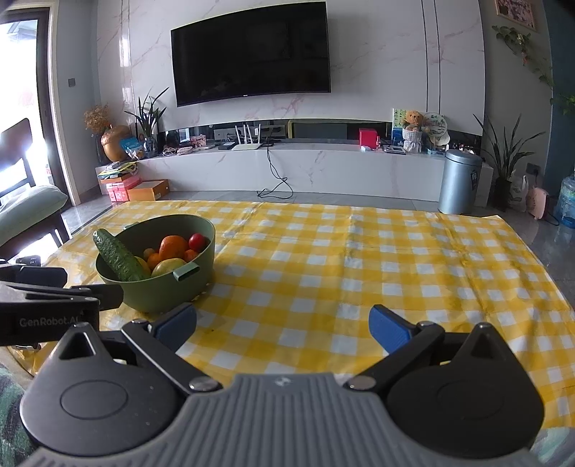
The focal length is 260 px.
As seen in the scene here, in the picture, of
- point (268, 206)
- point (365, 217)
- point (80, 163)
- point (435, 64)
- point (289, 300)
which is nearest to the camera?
point (289, 300)

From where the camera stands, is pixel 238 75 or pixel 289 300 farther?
pixel 238 75

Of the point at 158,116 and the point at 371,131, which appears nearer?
the point at 371,131

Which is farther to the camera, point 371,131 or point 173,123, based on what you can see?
point 173,123

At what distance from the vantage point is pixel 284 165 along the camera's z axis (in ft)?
5.84

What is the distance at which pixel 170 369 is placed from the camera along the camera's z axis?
61 mm

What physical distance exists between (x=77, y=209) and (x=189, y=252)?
8.233 feet

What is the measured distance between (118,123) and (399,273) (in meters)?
2.75

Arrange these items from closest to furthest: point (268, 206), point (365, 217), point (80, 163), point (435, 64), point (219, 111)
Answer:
1. point (365, 217)
2. point (268, 206)
3. point (435, 64)
4. point (219, 111)
5. point (80, 163)

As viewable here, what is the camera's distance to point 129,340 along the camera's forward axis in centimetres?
7.2

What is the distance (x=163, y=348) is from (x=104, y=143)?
2.62 metres

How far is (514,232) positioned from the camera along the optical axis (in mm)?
481

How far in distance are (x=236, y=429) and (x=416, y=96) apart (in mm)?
2062

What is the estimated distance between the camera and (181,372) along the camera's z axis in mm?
60

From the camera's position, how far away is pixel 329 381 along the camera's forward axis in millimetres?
57

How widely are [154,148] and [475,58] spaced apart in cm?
269.7

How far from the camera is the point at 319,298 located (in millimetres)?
370

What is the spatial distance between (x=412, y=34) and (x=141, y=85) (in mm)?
2246

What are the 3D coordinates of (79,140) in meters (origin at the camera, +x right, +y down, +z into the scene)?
(-2.064, -1.026, 2.014)

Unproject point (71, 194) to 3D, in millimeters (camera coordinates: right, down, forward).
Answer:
(-2153, -487, 2088)

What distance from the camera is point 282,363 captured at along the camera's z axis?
0.28m

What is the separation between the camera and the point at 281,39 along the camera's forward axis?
145.3cm

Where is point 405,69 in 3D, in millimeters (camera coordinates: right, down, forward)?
(854, -1200, 1455)
